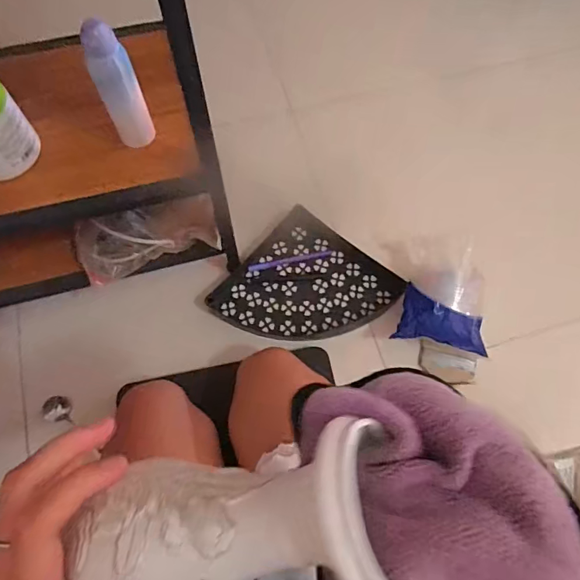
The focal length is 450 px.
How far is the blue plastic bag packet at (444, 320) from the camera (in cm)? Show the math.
Endpoints: (390, 336), (487, 355)
Actual span ≈ 16.0 cm
Apparent span = sqrt((487 - 390)^2 + (355 - 336)^2) = 99 px
Depth = focal length * actual span / apparent span = 450 * 16.0 / 99 = 72.7 cm
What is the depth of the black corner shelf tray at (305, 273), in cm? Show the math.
Endpoints: (329, 227), (231, 325)
Actual span ≈ 25.4 cm
Apparent span = sqrt((329 - 231)^2 + (325 - 227)^2) = 139 px
Depth = focal length * actual span / apparent span = 450 * 25.4 / 139 = 82.2 cm
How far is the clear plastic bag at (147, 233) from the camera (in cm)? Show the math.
Endpoints: (76, 255), (216, 224)
Actual span ≈ 21.6 cm
Apparent span = sqrt((216 - 76)^2 + (255 - 224)^2) = 143 px
Depth = focal length * actual span / apparent span = 450 * 21.6 / 143 = 68.0 cm
